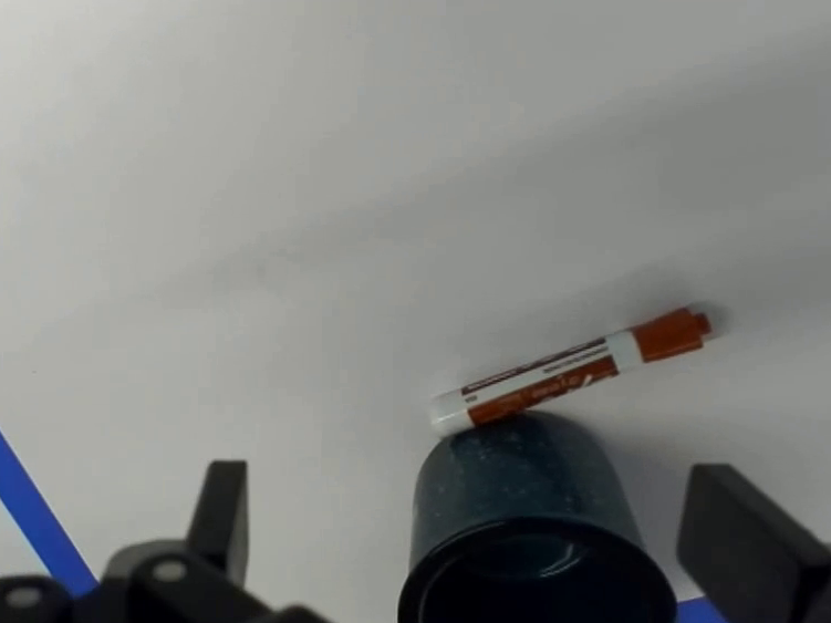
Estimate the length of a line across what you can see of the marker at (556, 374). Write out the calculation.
Real size ≈ 12.1 cm
Endpoints: (430, 419), (711, 320)
Size in the image = √((711 − 430)² + (419 − 320)²) = 298 px
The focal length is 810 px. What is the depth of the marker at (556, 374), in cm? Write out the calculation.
Depth = focal length × real size ÷ size in the image = 810 × 12.1 ÷ 298 = 32.9 cm
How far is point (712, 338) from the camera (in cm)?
33.8
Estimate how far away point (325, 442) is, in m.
0.385
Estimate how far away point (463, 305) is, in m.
0.345
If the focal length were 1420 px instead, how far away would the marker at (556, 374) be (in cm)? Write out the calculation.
Depth = focal length × real size ÷ size in the image = 1420 × 12.1 ÷ 298 = 57.7 cm
